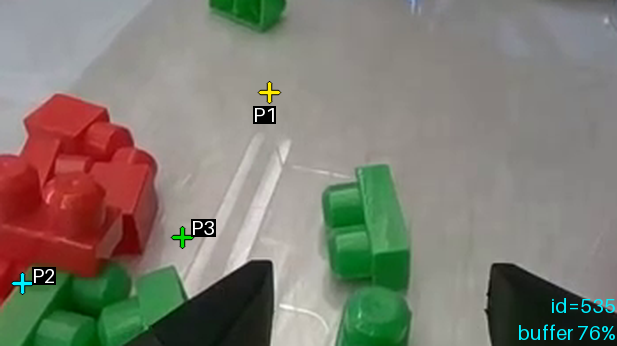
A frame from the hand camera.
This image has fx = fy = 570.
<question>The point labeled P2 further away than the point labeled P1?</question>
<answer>nope</answer>
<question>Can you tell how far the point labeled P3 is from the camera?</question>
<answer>12.8 inches</answer>
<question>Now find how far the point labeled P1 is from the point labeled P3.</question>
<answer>6.0 inches</answer>
